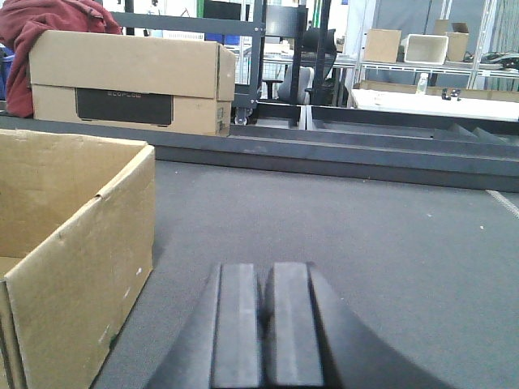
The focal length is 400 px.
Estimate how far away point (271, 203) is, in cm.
82.3
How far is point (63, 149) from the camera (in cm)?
53.9
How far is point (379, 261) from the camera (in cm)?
65.0
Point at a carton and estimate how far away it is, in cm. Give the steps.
Position in the image: (157, 84)
Endpoints: (30, 73), (233, 90)
Span in the image = sqrt((233 - 30)**2 + (90 - 73)**2) = 204 px
Actual span ~ 49.9 cm
Depth = focal length * actual span / span in the image = 400 * 49.9 / 204 = 97.8 cm
